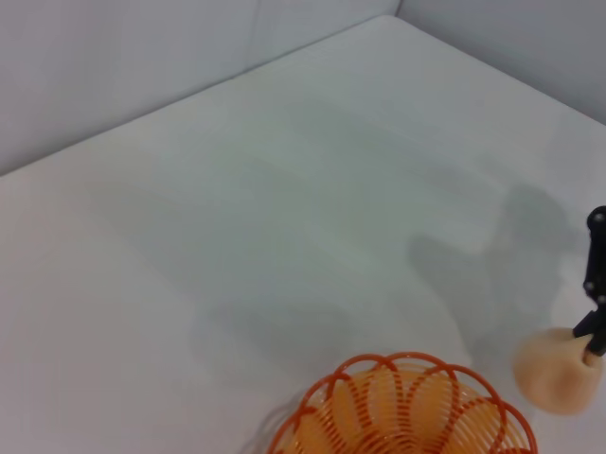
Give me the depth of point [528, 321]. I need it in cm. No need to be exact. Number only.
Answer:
45
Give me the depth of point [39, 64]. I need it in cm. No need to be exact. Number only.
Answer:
39
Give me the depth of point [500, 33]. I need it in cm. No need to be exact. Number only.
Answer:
80
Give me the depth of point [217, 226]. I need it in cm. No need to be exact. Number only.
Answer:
43
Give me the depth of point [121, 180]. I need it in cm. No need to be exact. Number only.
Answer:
44
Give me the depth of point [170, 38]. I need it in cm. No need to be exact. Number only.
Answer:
48
